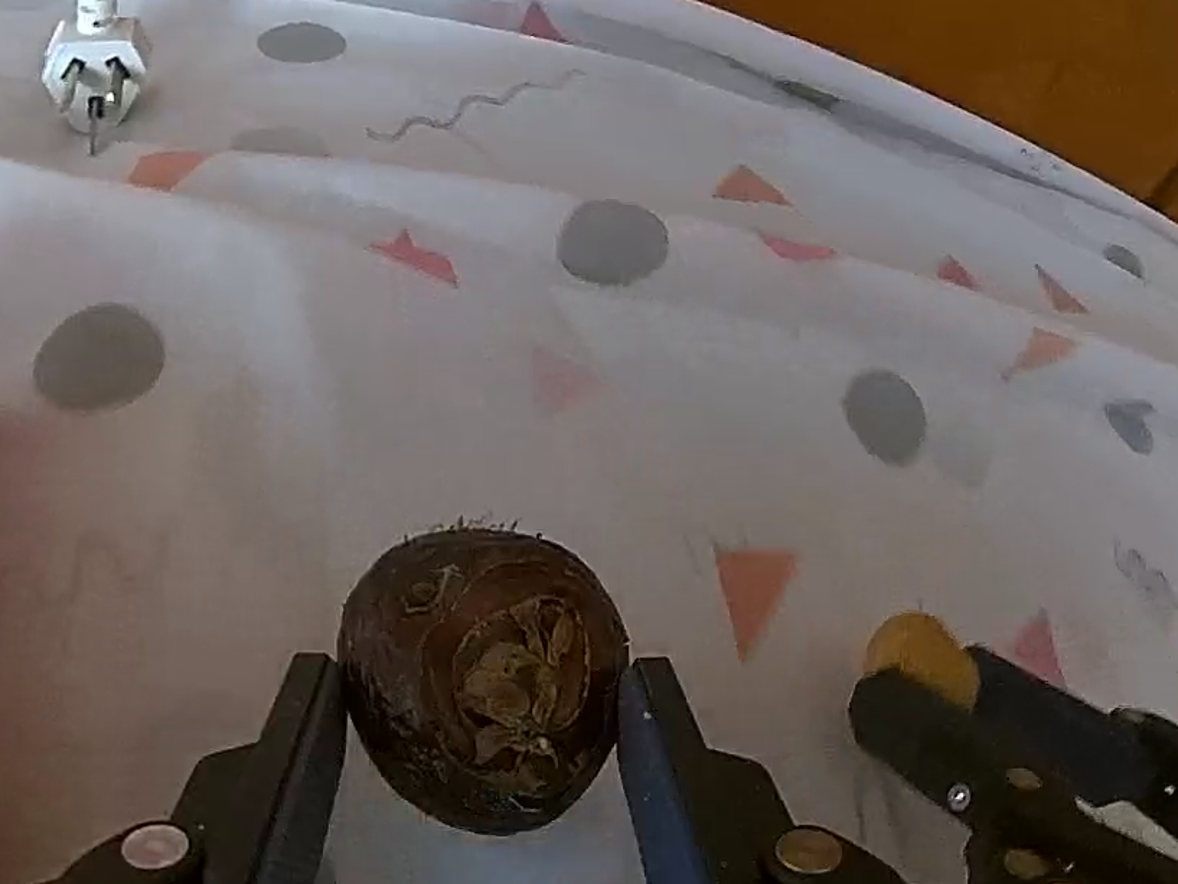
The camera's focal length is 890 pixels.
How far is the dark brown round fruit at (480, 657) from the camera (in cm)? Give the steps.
Real span ≈ 4.1 cm
Edges: (454, 824), (501, 531)
Span in pixels = √((501 - 454)² + (824 - 531)²) = 297 px
Distance = focal length × real span / span in pixels = 890 × 4.1 / 297 = 12.3 cm
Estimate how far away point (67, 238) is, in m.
0.192
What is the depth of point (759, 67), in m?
0.336
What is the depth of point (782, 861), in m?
0.071
